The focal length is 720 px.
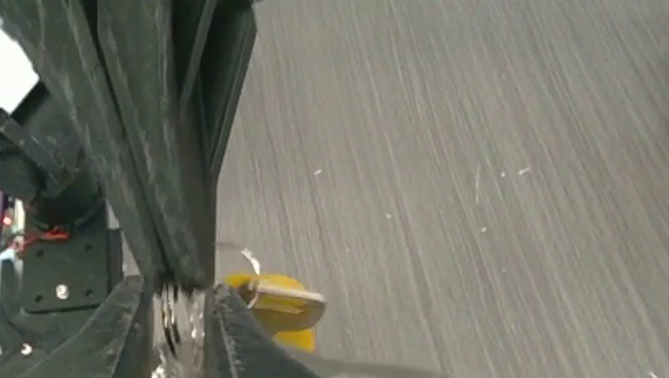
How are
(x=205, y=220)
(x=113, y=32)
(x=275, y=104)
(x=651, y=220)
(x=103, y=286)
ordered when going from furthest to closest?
(x=275, y=104) > (x=651, y=220) > (x=103, y=286) > (x=205, y=220) > (x=113, y=32)

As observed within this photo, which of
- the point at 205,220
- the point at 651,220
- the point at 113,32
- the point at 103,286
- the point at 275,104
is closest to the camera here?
the point at 113,32

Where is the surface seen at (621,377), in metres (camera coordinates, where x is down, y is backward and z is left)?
(0.131, -0.538, -0.194)

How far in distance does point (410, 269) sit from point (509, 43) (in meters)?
0.251

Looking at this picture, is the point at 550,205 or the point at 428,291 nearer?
the point at 428,291

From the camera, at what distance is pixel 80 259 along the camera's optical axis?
539mm

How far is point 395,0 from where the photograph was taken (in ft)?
2.356

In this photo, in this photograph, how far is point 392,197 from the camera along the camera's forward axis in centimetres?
60.2

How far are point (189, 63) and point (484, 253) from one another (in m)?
0.455

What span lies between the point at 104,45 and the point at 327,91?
523 mm

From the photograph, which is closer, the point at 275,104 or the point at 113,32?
the point at 113,32

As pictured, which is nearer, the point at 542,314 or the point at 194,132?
the point at 194,132

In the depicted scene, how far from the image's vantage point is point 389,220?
0.591 m

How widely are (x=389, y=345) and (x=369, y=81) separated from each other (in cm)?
24.7

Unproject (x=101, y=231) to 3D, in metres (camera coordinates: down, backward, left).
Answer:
(0.035, -0.553, 0.187)

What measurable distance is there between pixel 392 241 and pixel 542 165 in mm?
144

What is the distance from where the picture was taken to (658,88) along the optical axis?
0.675 meters

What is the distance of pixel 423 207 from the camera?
23.59 inches

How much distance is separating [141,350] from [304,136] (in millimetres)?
504

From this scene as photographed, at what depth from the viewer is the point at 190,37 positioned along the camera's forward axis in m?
0.160

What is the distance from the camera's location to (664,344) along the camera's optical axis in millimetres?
553

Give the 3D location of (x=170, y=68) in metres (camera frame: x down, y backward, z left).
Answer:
(-0.025, -0.142, 0.033)

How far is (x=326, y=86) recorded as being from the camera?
659mm
